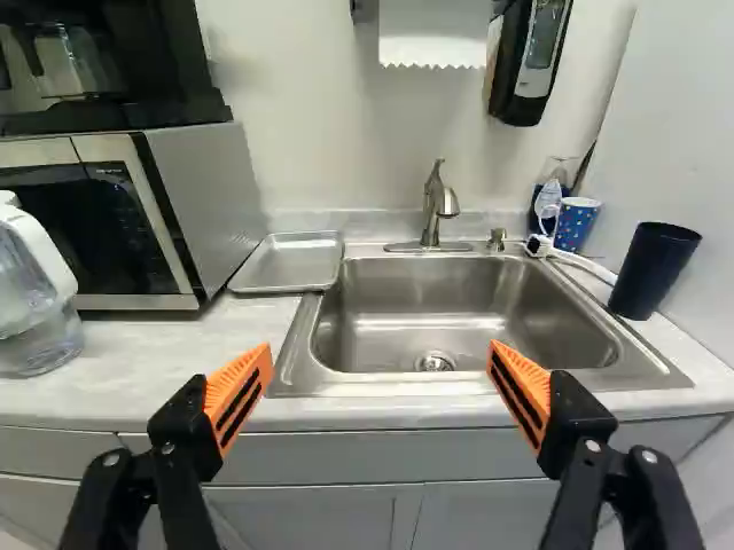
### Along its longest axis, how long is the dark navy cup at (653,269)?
18.2 cm

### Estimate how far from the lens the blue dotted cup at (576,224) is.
68.7 cm

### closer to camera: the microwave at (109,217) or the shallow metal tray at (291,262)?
the microwave

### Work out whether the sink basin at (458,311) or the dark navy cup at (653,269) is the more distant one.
the sink basin

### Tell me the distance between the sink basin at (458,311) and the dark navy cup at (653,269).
43.2 cm

